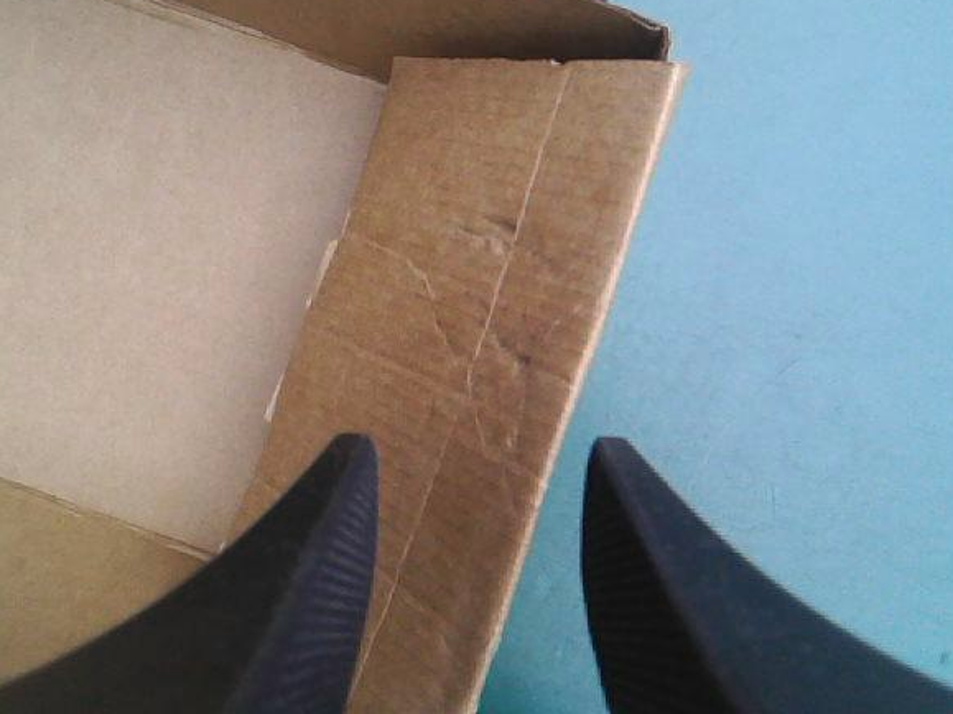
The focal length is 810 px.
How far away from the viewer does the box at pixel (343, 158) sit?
28.3cm

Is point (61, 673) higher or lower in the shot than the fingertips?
lower

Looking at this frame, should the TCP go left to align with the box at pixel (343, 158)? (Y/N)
Y

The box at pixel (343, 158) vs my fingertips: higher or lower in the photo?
higher

